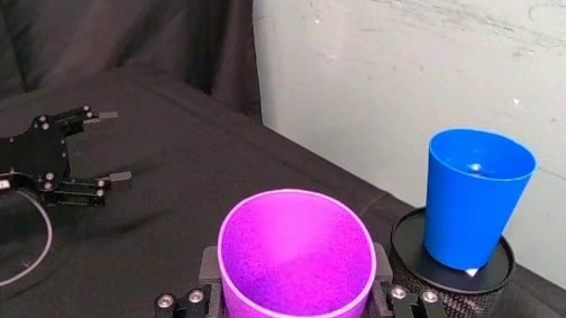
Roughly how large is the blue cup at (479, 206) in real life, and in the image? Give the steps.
Physical size ≈ 9.3 cm
Opposite edges: (476, 267), (483, 130)
Size in the image = √((483 − 476)² + (267 − 130)²) = 137 px
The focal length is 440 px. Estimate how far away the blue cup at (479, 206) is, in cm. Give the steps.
Depth = focal length × physical size ÷ size in the image = 440 × 9.3 ÷ 137 = 29.9 cm
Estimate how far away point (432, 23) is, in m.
0.699
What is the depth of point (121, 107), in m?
0.726
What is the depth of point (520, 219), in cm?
69.2
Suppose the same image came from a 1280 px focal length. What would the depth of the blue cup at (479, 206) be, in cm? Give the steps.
Depth = focal length × physical size ÷ size in the image = 1280 × 9.3 ÷ 137 = 86.9 cm
